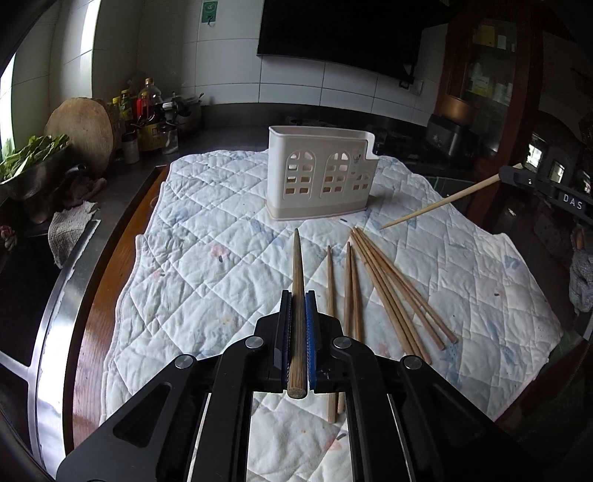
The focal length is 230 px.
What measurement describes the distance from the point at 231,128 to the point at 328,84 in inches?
22.14

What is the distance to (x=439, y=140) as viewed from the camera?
97.9 cm

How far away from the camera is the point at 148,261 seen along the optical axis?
0.884 feet

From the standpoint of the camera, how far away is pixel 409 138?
3.266 ft

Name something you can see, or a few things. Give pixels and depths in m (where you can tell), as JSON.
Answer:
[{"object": "pale chopstick", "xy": [441, 202]}, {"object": "quilt", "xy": [222, 260], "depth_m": 0.292}, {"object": "cream utensil holder", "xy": [319, 182], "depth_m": 0.347}, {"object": "dark wooden chopstick", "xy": [297, 260]}]

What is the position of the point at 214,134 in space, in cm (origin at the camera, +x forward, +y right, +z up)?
(87.1, -36.6, 45.9)

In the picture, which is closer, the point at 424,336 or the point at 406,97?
the point at 424,336

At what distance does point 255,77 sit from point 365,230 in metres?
0.992

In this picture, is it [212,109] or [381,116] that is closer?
[212,109]

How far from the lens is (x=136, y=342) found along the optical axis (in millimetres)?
181

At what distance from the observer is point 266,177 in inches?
19.71

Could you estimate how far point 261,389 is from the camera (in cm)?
6.4

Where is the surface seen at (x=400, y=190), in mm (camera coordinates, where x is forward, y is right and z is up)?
(535, 259, 127)

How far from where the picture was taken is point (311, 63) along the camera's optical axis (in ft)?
2.977

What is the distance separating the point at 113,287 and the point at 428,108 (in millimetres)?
1760

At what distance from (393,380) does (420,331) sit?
21.2 cm

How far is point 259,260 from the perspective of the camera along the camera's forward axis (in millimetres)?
299

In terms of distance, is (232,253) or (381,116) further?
(381,116)
